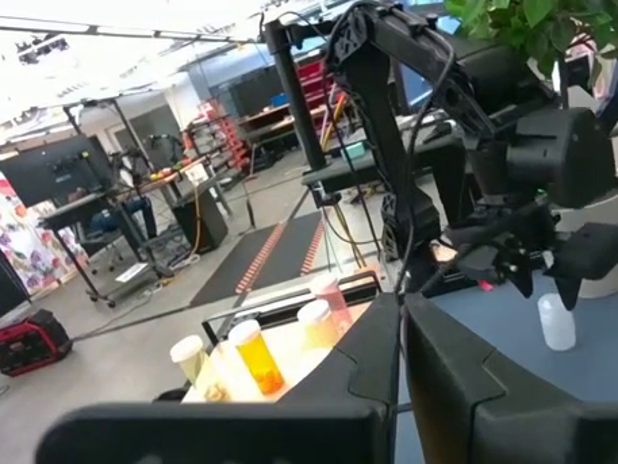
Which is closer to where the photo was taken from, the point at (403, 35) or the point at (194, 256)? the point at (403, 35)
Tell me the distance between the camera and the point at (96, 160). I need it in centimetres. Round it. 395 cm
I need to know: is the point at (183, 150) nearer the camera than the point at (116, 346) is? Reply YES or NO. NO
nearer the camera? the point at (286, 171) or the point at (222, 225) the point at (222, 225)
